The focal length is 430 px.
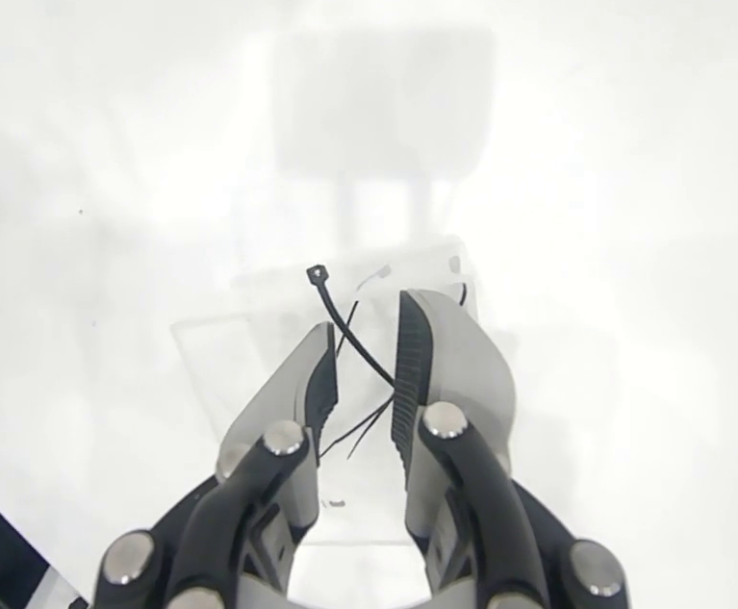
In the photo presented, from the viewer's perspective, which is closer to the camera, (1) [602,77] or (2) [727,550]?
(1) [602,77]

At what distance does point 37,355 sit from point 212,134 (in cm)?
14.4

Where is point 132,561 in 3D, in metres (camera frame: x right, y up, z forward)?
(-0.038, -0.041, 0.066)

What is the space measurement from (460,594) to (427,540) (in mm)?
29

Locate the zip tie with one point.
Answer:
[349,333]

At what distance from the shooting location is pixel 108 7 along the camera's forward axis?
0.140 metres

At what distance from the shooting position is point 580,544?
0.229 feet

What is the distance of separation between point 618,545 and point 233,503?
178 mm

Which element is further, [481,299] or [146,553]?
[481,299]

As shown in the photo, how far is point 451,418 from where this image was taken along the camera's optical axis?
0.087 metres

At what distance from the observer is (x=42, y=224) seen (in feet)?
0.569

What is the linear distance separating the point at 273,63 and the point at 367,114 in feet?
0.110

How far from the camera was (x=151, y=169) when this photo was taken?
15.7 centimetres

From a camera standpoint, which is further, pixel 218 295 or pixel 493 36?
pixel 218 295

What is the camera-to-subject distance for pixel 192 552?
0.210 feet

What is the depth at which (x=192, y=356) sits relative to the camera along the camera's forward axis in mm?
183

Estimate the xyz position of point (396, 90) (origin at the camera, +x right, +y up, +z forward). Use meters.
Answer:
(0.008, 0.065, 0.134)

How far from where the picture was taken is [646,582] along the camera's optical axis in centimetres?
18.1
